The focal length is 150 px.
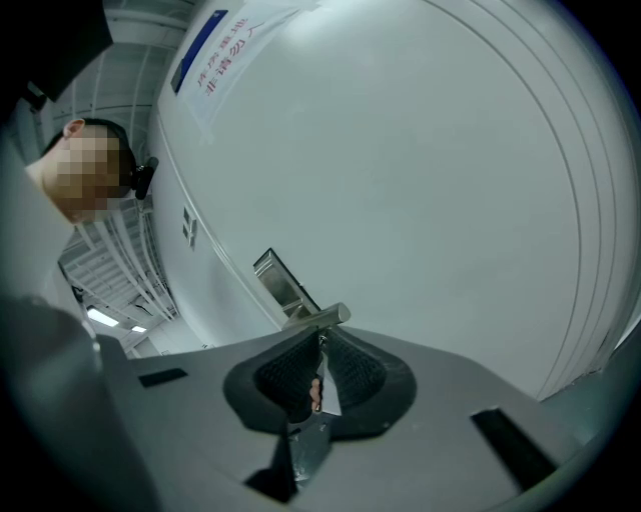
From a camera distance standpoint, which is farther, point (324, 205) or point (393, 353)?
point (324, 205)

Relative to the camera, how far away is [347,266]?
8.56 inches

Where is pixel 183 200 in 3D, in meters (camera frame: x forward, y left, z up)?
(0.452, 0.532, 0.207)

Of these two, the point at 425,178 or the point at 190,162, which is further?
the point at 190,162

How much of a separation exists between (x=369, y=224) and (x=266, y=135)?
21.0cm

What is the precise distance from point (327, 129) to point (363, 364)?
233 mm

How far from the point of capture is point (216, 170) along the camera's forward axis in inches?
11.02

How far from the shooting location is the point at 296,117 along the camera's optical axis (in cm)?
16.6

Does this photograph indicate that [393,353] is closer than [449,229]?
Yes

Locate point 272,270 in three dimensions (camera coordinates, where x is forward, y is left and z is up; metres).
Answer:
(0.277, 0.090, -0.032)

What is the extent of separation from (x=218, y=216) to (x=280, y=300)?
263mm

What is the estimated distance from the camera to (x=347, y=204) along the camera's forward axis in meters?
0.18

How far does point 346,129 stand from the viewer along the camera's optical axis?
0.489ft

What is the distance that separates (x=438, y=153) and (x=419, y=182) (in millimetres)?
38

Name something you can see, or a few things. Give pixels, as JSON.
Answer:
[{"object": "handle", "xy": [318, 318]}, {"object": "printed sign", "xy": [216, 55]}, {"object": "person", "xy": [85, 170]}]

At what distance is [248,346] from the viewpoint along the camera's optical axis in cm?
6.9

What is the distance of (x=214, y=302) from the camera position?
677 mm

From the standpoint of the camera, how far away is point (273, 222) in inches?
9.90
